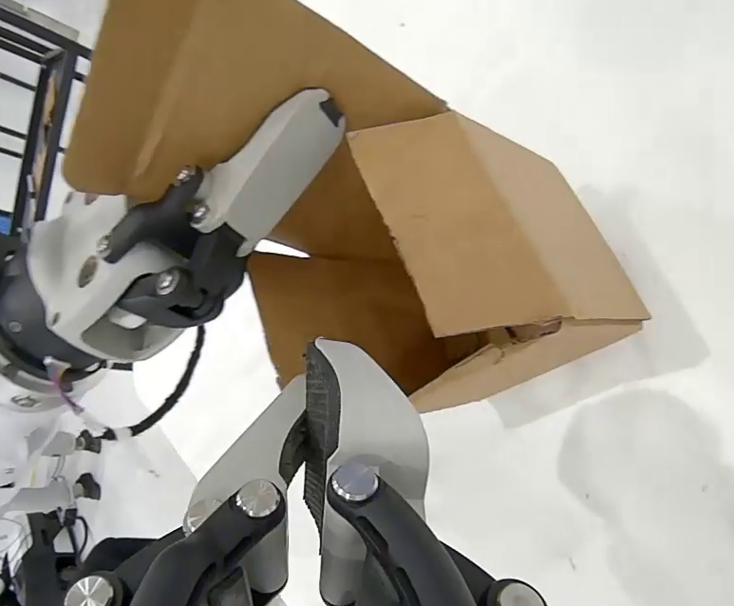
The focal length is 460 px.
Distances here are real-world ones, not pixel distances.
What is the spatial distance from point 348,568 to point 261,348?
325mm

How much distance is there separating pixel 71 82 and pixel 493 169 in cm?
127.0

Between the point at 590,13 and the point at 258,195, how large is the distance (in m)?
0.210

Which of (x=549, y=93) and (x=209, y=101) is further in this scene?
(x=549, y=93)

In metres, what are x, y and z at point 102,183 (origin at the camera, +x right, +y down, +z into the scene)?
(-0.084, -0.037, 0.141)

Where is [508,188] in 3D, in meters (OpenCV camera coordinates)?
(0.043, -0.035, 0.153)

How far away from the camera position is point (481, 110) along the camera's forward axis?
0.283 metres

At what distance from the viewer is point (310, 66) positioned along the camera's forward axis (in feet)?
0.441

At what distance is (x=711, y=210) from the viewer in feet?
0.643

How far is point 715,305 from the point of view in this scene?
188 millimetres

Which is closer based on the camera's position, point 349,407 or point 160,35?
point 349,407

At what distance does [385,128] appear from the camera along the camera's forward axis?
0.507ft

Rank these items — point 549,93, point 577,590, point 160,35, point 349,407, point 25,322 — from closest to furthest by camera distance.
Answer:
point 349,407 < point 160,35 < point 25,322 < point 577,590 < point 549,93

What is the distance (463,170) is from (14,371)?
0.642 ft

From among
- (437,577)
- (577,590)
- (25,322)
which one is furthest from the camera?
(577,590)

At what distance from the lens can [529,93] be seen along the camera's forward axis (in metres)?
0.264

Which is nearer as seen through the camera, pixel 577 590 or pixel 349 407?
pixel 349 407

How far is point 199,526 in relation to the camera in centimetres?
7.1

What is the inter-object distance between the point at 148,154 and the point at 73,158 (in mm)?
21

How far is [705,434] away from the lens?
17.9cm

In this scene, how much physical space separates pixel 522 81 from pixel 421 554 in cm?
26.6

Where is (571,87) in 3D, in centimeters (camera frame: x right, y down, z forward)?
(10.0, -10.6, 24.8)

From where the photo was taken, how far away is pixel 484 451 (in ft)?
0.780
